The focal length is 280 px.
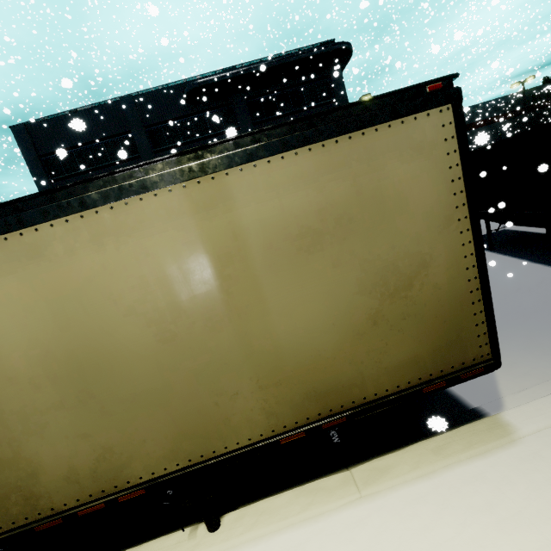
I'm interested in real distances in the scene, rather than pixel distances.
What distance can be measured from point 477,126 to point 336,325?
185 feet

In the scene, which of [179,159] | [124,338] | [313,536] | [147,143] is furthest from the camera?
[147,143]

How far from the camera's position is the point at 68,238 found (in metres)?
2.21

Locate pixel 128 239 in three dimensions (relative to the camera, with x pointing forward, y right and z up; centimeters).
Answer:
(226, -121, 29)

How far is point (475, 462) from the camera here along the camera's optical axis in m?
2.92

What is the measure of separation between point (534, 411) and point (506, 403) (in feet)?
1.62

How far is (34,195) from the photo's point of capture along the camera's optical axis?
215cm

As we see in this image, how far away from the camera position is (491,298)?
9.04ft

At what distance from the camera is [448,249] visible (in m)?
2.60

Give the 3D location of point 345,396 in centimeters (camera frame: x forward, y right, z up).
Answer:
(273, 69, -120)

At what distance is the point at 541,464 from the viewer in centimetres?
274

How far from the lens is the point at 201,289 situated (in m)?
2.40

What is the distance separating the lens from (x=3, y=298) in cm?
223

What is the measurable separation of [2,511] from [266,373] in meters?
2.72

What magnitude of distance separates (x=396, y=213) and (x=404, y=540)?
116 inches

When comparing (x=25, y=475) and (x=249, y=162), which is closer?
(x=249, y=162)

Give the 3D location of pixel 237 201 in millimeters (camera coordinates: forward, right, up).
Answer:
(2311, -321, 625)

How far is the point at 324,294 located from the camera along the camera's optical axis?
2529 mm

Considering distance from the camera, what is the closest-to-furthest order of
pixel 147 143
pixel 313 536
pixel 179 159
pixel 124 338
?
pixel 179 159
pixel 124 338
pixel 313 536
pixel 147 143

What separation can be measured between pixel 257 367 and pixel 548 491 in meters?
2.88

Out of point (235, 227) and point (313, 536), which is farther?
point (313, 536)

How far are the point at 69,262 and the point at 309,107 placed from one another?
24.4 meters

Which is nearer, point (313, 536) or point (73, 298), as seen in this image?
point (73, 298)
